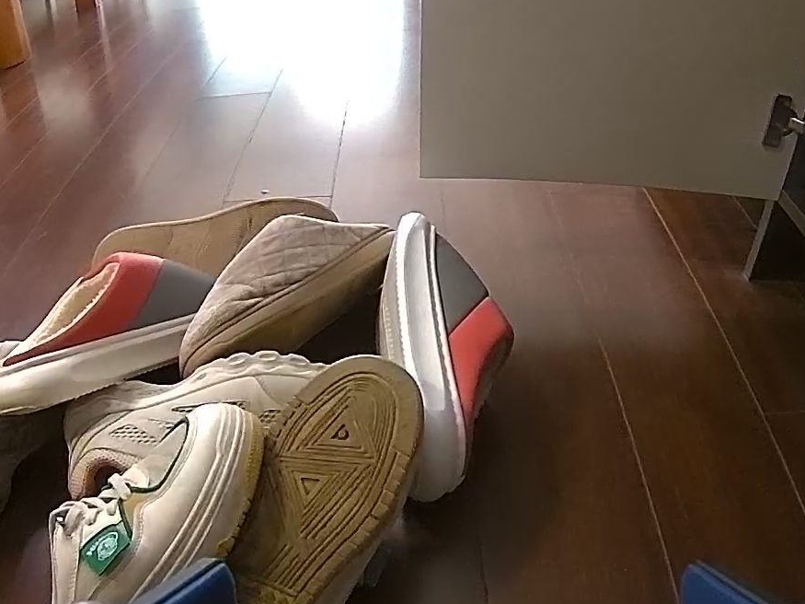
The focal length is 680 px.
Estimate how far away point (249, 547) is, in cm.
40.5
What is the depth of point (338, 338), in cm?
64.5
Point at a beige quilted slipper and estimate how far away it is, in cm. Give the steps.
Location: (304, 269)
Edges: (243, 247), (314, 335)
Apparent span = √((314 − 243)² + (335 − 247)²) = 113 px
Actual span ≈ 9.9 cm
Depth = focal length × actual span ÷ apparent span = 680 × 9.9 ÷ 113 = 59.6 cm
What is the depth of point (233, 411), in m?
0.423
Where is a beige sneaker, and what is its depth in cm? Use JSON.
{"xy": [339, 447], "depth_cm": 42.7}
